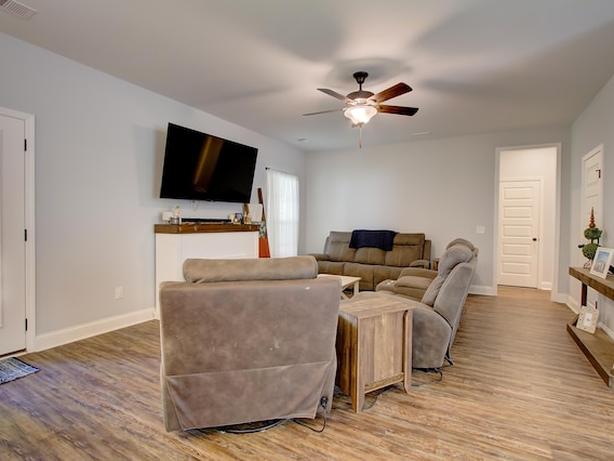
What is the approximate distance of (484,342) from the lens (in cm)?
326

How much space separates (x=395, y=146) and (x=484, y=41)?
3587mm

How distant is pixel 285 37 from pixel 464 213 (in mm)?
4292

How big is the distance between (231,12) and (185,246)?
2449 millimetres

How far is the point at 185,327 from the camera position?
167cm

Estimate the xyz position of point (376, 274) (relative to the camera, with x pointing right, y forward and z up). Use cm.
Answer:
(110, 527, -69)

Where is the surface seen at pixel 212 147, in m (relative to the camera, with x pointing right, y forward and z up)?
(-1.19, 4.37, 1.05)

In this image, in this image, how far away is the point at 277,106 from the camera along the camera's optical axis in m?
4.32

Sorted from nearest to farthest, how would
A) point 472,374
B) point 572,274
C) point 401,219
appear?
point 472,374 < point 572,274 < point 401,219

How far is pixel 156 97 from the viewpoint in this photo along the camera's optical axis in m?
4.02

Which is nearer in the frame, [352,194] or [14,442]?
[14,442]

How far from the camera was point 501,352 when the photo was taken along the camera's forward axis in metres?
3.01

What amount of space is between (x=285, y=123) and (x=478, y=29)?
305cm

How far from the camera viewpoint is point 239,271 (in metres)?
1.77

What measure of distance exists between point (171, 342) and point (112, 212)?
247cm

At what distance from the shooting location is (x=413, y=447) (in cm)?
174

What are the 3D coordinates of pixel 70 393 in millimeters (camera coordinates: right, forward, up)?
(-1576, 2345, -1089)

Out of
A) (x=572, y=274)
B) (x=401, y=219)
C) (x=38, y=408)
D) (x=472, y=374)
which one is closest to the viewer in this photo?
(x=38, y=408)

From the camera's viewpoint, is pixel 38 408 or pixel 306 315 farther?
pixel 38 408

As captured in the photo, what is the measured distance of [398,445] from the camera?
175 centimetres

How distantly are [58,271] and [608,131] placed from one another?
555cm

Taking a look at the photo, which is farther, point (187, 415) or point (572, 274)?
point (572, 274)

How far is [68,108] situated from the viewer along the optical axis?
3254mm
